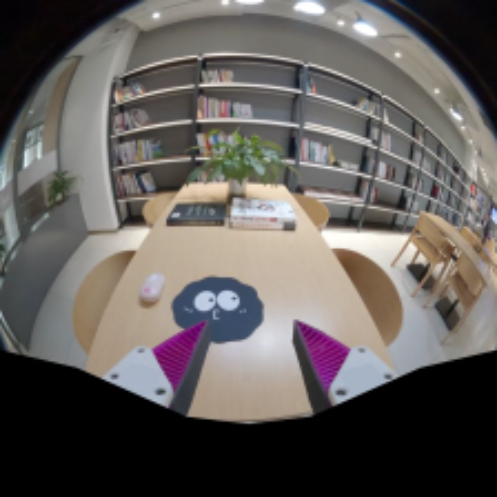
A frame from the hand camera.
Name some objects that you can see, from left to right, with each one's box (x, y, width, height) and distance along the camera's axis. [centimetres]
1. wooden chair: [142, 191, 36, 35], 103.5 cm
2. black book: [166, 202, 60, 24], 80.0 cm
3. dark gray mouse pad: [173, 277, 91, 67], 44.1 cm
4. green potted plant: [186, 131, 114, 66], 77.8 cm
5. white book: [231, 197, 64, 25], 80.3 cm
6. wooden chair: [293, 193, 38, 38], 116.1 cm
7. wooden chair: [333, 248, 71, 98], 59.8 cm

